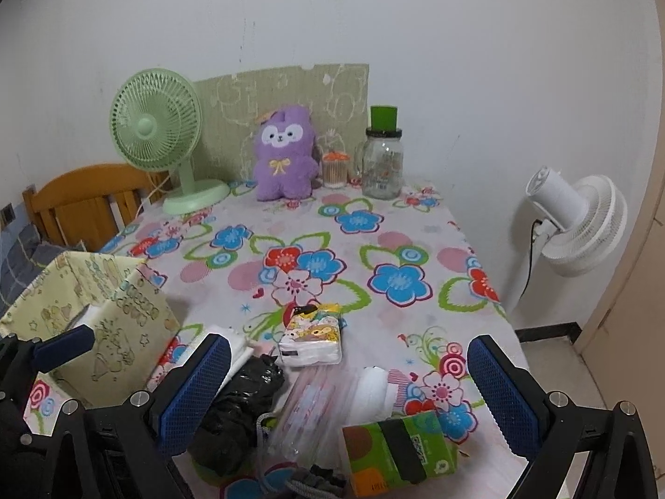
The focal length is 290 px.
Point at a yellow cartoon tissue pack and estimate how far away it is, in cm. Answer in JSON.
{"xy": [310, 340], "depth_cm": 22.4}
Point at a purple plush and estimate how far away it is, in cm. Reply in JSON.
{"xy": [284, 170], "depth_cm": 55.0}
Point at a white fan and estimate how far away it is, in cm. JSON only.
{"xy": [582, 227], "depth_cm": 50.2}
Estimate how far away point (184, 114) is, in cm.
41.9
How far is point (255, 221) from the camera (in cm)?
50.0
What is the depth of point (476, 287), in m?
0.343
